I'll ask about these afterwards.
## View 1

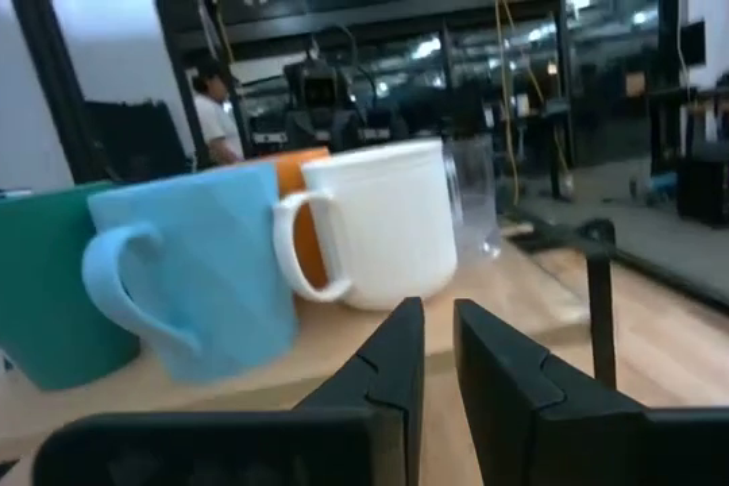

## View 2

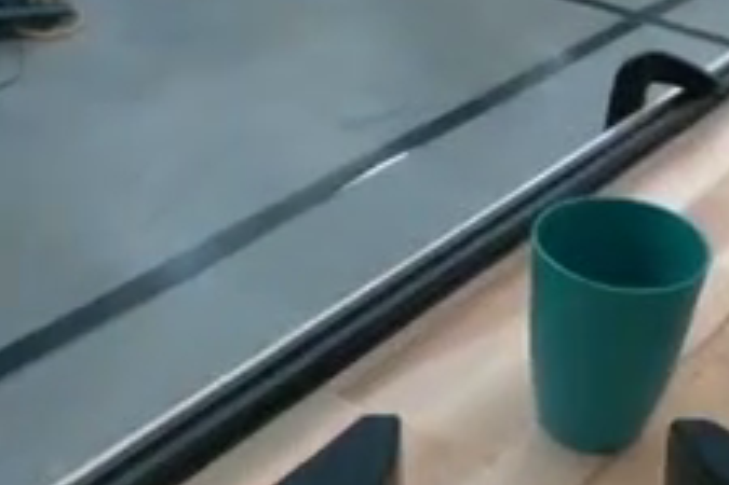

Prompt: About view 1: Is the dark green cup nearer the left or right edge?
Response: Left.

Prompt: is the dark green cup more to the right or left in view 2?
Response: Right.

